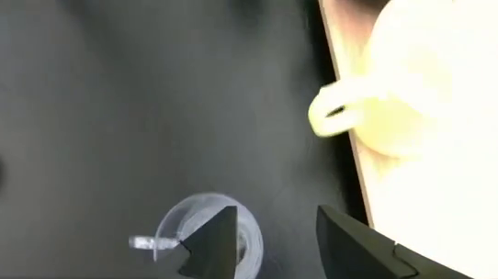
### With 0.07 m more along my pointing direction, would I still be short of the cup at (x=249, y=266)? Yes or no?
Yes

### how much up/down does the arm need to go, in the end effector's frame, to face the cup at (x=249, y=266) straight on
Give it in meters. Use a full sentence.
In the gripper frame, the vertical correction needed to align with the cup at (x=249, y=266) is 0.119 m down.

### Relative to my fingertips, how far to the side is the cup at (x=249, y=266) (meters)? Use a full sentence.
The off-center distance of the cup at (x=249, y=266) from the gripper centerline is 0.010 m left.

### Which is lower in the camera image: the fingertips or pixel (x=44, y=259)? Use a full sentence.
In the camera image, pixel (x=44, y=259) appears lower than the fingertips.

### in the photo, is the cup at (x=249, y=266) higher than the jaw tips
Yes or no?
No.

